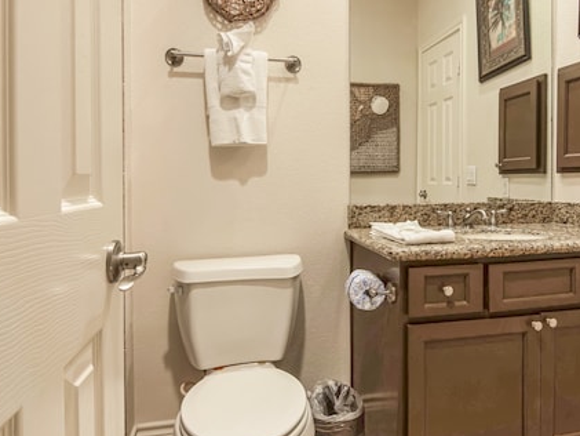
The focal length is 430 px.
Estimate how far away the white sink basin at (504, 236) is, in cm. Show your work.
Endpoints: (463, 236), (544, 236)
True size ≈ 32.5 cm
Size in the image = 544 - 463 = 81 px
Depth = focal length · true size / size in the image = 430 · 32.5 / 81 = 172.5 cm
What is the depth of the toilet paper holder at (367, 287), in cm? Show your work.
Endpoints: (345, 290), (395, 290)
True size ≈ 17.0 cm
Size in the image = 395 - 345 = 50 px
Depth = focal length · true size / size in the image = 430 · 17.0 / 50 = 146.2 cm
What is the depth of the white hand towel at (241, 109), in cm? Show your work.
Endpoints: (242, 52), (242, 146)
True size ≈ 36.3 cm
Size in the image = 146 - 52 = 94 px
Depth = focal length · true size / size in the image = 430 · 36.3 / 94 = 166.1 cm
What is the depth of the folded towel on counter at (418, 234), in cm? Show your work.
Endpoints: (371, 232), (455, 232)
True size ≈ 28.3 cm
Size in the image = 455 - 371 = 84 px
Depth = focal length · true size / size in the image = 430 · 28.3 / 84 = 144.9 cm
